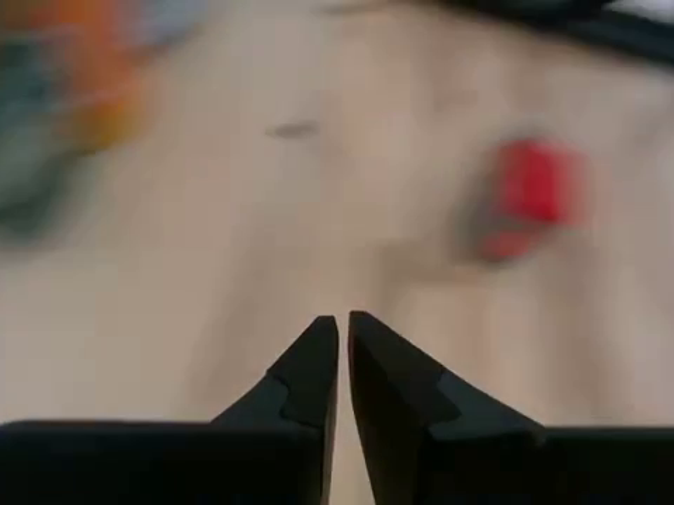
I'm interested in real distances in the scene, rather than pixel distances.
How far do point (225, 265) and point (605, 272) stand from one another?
321mm

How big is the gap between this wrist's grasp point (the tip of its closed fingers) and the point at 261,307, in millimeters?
220

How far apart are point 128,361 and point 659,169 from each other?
20.56 inches

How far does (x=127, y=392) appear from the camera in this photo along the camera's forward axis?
27.7 cm

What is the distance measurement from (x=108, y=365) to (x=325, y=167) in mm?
227

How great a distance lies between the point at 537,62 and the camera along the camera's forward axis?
20.39 inches

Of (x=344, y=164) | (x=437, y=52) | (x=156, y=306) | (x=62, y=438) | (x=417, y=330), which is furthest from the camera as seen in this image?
(x=437, y=52)

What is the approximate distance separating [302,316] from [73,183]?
0.202 metres

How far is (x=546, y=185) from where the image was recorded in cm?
32.1

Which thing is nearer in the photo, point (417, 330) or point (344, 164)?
point (417, 330)

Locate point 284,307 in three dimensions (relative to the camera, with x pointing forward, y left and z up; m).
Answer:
(0.326, 0.038, -0.040)

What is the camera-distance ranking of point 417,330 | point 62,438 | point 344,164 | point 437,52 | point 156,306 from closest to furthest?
point 62,438 → point 156,306 → point 417,330 → point 344,164 → point 437,52

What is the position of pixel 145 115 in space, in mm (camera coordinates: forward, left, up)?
(373, 162, 116)

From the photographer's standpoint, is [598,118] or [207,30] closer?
[207,30]

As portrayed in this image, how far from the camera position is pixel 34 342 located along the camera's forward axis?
10.87 inches

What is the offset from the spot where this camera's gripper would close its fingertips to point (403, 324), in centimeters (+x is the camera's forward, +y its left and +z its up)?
(23.1, -4.7, -3.3)

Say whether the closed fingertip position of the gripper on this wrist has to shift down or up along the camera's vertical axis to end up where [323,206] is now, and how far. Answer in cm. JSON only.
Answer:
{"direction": "up", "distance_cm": 5.7}

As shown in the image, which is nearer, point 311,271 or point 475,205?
point 311,271

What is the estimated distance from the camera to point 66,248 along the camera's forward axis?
308 millimetres

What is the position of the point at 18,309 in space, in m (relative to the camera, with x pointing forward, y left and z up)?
(0.282, 0.210, -0.038)

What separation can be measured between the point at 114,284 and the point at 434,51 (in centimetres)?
39.4

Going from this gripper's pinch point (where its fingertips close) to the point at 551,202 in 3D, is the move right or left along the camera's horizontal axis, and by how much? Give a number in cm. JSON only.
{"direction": "right", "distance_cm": 14.1}

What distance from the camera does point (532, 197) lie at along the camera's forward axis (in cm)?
31.3

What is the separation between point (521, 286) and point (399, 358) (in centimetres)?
32.9

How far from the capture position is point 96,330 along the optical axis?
11.35 inches

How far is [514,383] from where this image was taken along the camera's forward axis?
340 millimetres

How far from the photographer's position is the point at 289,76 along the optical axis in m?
0.428
